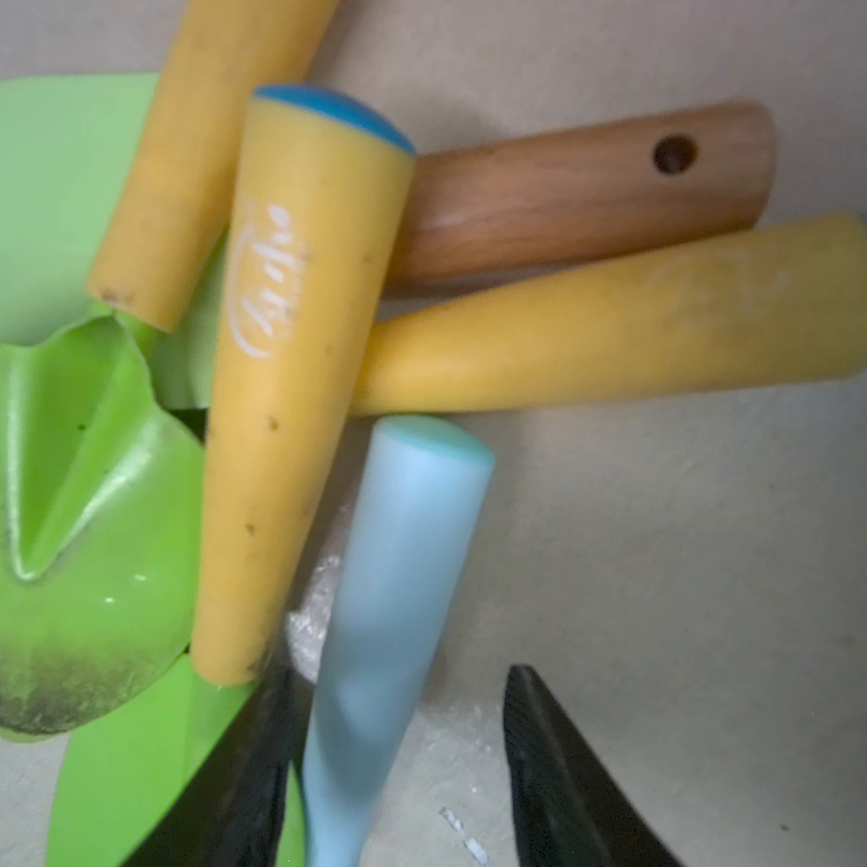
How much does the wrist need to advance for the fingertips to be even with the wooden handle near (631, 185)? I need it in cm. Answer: Approx. 2.7 cm.
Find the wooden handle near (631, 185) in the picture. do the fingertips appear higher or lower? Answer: In the picture, the fingertips appear lower than the wooden handle near (631, 185).
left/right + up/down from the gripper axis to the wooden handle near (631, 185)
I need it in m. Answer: It's 0.038 m right and 0.086 m up.
